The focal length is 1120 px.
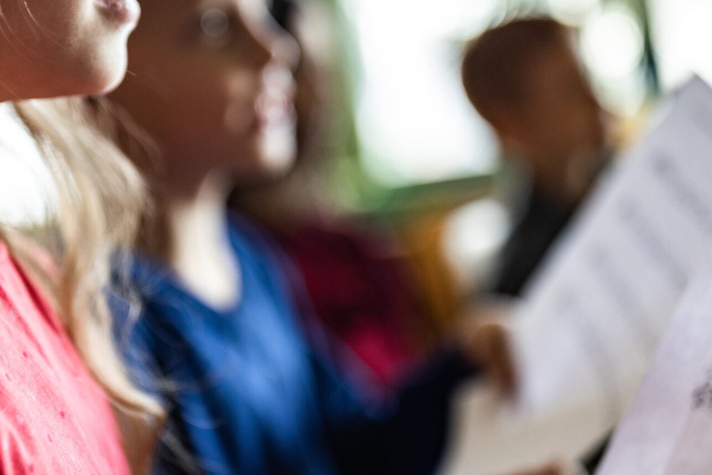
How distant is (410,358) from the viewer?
1.86 meters

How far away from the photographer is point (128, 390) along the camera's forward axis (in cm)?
69

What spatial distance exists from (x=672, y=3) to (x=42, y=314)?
10.1 feet

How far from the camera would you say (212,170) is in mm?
1109

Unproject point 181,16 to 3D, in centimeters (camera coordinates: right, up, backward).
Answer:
(-17, 21, -105)

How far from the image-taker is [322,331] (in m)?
1.66

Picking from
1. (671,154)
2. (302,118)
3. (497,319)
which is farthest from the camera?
(302,118)

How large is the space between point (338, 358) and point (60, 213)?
0.95 m

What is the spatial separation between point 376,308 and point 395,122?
1.82m

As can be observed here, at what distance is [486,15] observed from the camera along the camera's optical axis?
11.1 feet

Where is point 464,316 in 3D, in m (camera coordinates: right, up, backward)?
(0.19, -0.14, -2.06)

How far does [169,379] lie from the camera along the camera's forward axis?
93 centimetres

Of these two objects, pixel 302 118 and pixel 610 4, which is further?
pixel 610 4

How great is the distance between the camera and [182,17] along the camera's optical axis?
1.05 meters

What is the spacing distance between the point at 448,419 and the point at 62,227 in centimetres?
58

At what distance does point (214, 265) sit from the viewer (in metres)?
1.16

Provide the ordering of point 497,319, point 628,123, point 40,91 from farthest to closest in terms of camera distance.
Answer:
point 628,123, point 497,319, point 40,91

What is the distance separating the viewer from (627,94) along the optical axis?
3.39 metres

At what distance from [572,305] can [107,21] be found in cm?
66

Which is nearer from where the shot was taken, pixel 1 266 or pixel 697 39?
pixel 1 266

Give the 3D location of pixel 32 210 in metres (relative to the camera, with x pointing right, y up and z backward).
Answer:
(-0.22, 0.02, -0.76)

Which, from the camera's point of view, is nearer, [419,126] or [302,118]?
[302,118]

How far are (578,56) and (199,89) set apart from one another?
96 centimetres
